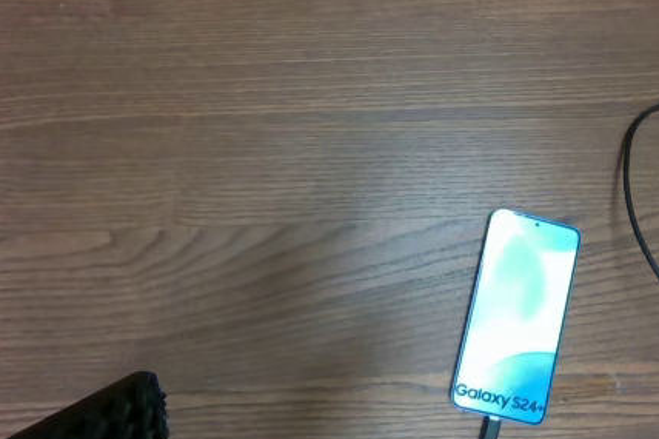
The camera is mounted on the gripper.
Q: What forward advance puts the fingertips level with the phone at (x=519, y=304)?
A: ~10.0 inches
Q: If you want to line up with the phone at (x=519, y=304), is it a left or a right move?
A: right
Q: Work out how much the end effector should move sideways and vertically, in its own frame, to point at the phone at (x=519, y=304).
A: right by 3.5 inches, down by 6.2 inches
